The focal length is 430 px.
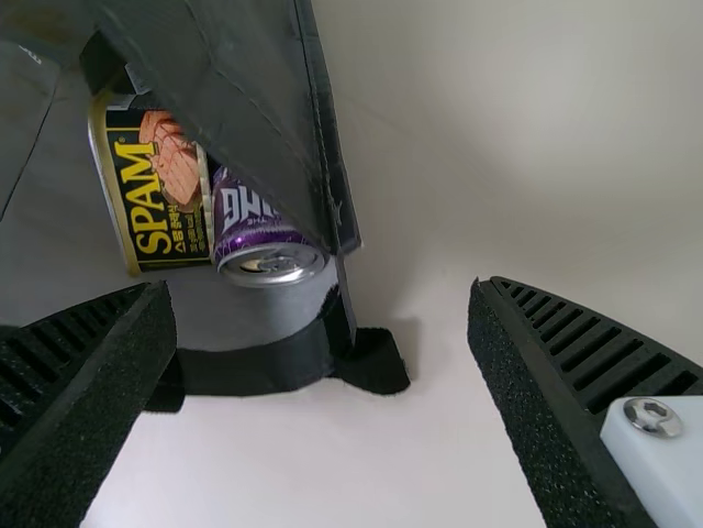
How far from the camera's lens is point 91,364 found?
0.263 ft

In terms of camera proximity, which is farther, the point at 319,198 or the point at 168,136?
the point at 168,136

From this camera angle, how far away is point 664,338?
164 mm

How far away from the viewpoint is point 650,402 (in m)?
0.062

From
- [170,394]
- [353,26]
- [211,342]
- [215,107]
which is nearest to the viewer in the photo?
[215,107]

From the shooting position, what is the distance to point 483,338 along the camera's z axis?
105 millimetres

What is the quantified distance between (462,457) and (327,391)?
0.238 ft

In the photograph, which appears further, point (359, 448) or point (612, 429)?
point (359, 448)

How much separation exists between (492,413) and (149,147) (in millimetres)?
205

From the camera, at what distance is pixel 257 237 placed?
0.205 metres

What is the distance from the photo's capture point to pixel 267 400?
23.6 cm

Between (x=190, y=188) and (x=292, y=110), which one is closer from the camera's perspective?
(x=292, y=110)

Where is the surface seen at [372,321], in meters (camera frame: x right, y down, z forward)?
(0.011, 0.030, 0.220)

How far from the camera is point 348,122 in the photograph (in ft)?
0.850

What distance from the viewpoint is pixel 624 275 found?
0.574 ft

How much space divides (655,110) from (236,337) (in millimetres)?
229

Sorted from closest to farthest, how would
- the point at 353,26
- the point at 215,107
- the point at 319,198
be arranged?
the point at 215,107, the point at 319,198, the point at 353,26

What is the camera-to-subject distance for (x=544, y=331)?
0.292 ft

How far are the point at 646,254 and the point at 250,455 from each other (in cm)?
21.3

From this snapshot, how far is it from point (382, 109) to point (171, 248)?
0.473 feet

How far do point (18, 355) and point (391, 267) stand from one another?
0.166 meters

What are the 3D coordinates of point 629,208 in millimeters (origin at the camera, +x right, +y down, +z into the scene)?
(117, -23, 180)

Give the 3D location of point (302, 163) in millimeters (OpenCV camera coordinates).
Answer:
(-16, -33, 143)
